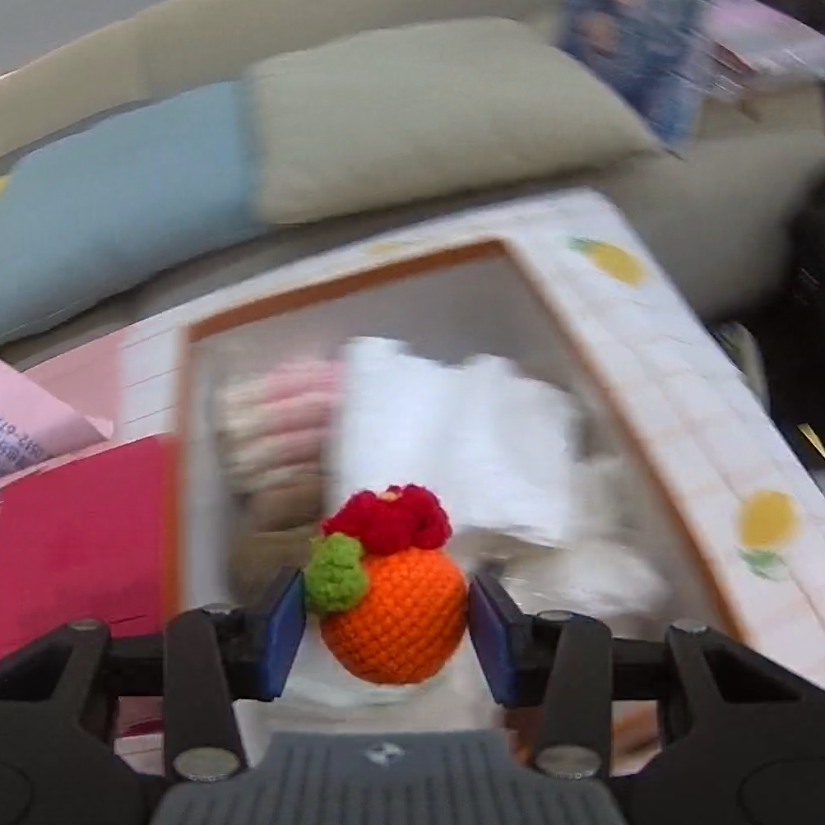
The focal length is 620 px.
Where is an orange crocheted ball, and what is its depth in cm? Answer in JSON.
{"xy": [410, 618], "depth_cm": 13.1}
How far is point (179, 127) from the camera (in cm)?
68.6
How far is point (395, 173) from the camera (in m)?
0.593
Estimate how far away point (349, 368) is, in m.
0.334
